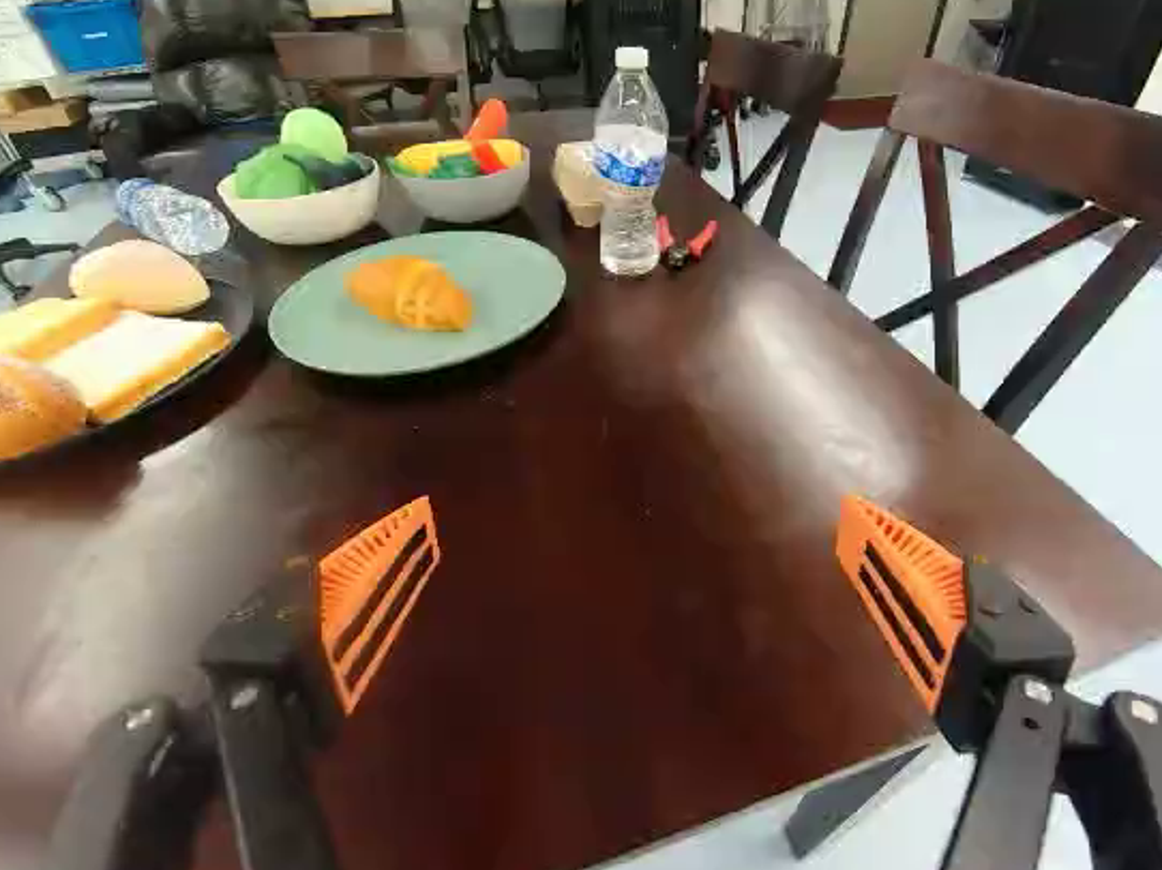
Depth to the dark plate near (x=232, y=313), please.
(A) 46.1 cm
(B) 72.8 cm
A
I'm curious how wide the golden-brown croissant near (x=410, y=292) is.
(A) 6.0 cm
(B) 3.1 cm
A
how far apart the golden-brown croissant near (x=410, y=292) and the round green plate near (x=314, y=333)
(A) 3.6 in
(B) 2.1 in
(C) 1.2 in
A
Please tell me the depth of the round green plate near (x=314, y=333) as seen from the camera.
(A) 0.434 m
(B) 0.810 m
A
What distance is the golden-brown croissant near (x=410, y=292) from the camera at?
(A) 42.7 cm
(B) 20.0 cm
A
